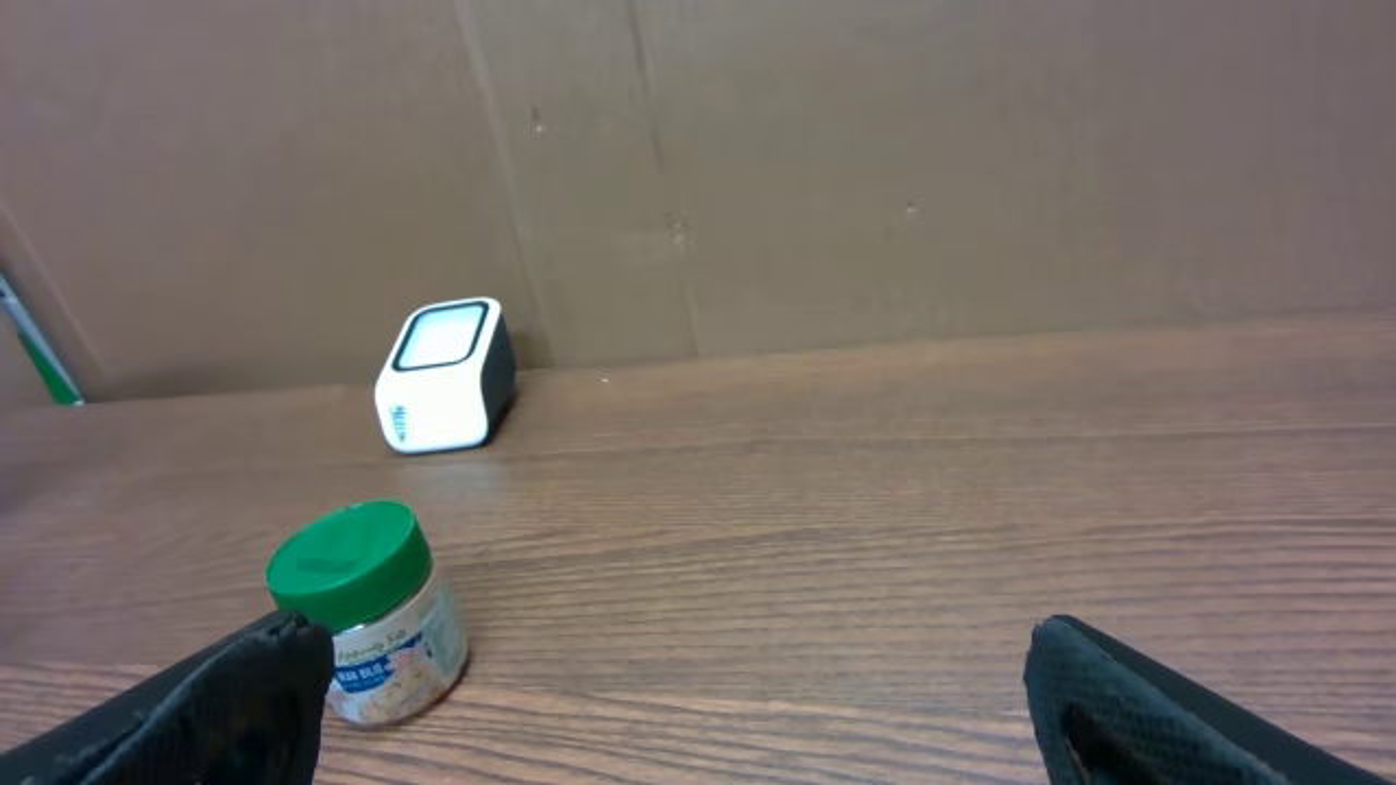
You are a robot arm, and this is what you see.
Input: Compared with 0.2m, is the white box-shaped scanner near <443, 391> narrower?
Output: Yes.
Input: When the white box-shaped scanner near <443, 391> is the comparison point, does the jar near <352, 570> sit farther from the camera or closer to it?
Output: closer
Input: Should the jar near <352, 570> be moved right or left so that it lands in the horizontal middle of the photo?
Output: right
Input: Image-space vertical direction needed to move the white box-shaped scanner near <443, 391> onto the jar near <352, 570>: up or down?
Output: down
